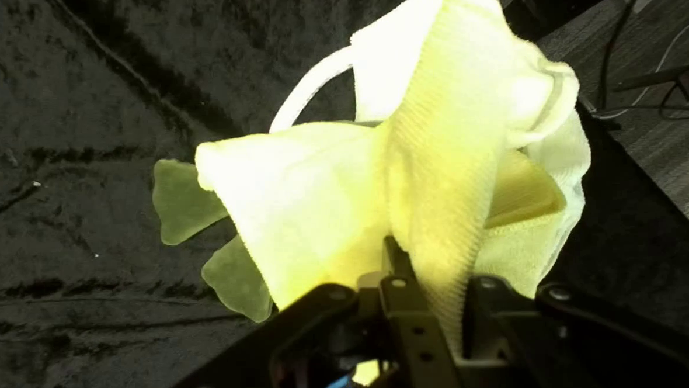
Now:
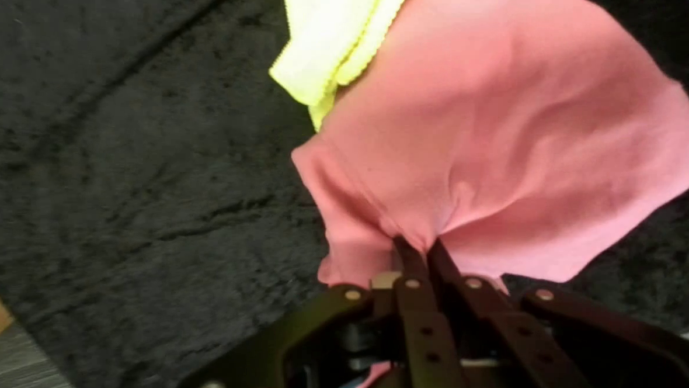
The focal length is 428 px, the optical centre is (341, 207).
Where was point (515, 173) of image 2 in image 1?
out of view
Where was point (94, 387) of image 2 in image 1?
out of view
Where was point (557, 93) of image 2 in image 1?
out of view
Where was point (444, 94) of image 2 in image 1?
out of view
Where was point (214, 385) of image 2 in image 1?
on the gripper
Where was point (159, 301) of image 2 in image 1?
out of view
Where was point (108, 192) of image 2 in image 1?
out of view
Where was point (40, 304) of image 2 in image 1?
out of view
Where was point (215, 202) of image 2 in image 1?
out of view
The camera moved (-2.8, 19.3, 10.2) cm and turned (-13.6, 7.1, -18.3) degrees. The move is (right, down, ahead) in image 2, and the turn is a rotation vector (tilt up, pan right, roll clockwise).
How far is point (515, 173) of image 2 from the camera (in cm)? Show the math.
Same point in image 1: out of view, so can't triangulate
Depth: about 16.4 cm
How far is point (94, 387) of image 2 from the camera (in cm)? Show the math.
Same point in image 1: out of view, so can't triangulate
Depth: about 38.3 cm
